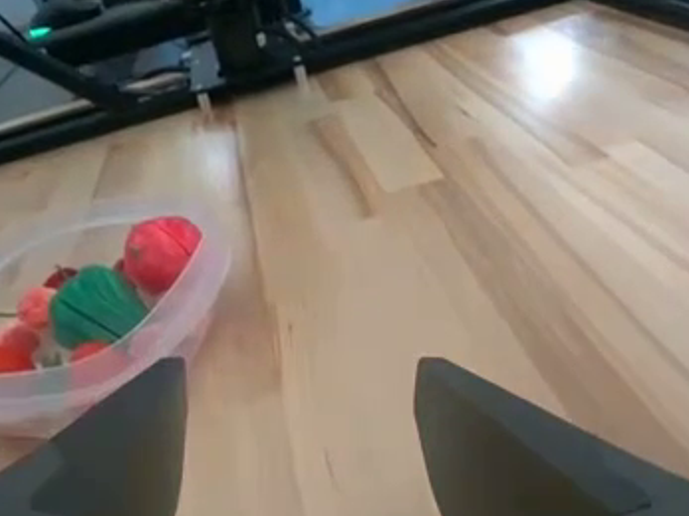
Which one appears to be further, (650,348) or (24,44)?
(24,44)

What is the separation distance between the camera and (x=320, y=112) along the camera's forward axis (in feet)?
1.969

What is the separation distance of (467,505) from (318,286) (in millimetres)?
281

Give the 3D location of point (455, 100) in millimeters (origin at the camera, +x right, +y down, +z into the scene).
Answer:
(90, -132, 561)

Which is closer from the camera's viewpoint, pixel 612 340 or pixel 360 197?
pixel 612 340

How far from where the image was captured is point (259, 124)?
23.98 inches

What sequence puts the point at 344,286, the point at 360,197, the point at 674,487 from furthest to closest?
the point at 360,197, the point at 344,286, the point at 674,487

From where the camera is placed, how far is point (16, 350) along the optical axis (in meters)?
0.316

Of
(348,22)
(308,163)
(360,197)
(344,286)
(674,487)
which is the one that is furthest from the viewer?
(348,22)

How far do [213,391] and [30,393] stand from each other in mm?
85

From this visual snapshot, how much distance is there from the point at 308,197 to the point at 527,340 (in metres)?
0.207

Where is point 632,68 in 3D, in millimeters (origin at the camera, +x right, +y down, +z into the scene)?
(221, -147, 539)

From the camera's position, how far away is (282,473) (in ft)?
0.861

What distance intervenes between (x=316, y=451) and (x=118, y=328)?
119mm

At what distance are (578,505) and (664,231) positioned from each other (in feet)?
1.059

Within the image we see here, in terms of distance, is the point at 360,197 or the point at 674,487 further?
the point at 360,197

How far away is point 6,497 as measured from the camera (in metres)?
0.056

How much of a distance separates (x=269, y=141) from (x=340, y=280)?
235 mm

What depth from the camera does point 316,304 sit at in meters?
0.354

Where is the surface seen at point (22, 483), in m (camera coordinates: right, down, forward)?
(-0.032, 0.022, 0.059)

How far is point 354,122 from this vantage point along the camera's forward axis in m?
0.564

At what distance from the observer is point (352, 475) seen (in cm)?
25.7

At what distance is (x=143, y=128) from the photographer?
67.8 cm
